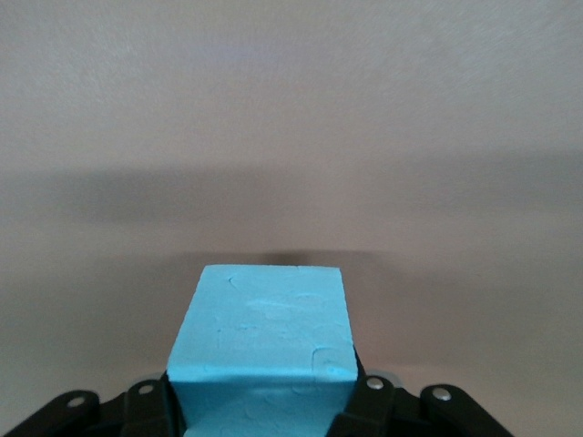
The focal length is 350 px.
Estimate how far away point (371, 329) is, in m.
0.215
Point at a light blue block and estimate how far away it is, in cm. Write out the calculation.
Position in the image: (261, 363)
Edges: (172, 350), (353, 350)
Apparent size = 353 - 172 = 181 px
Actual size ≈ 6.2 cm
Depth = focal length · actual size / apparent size = 350 · 6.2 / 181 = 12.0 cm
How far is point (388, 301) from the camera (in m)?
0.209
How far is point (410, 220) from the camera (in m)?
0.193
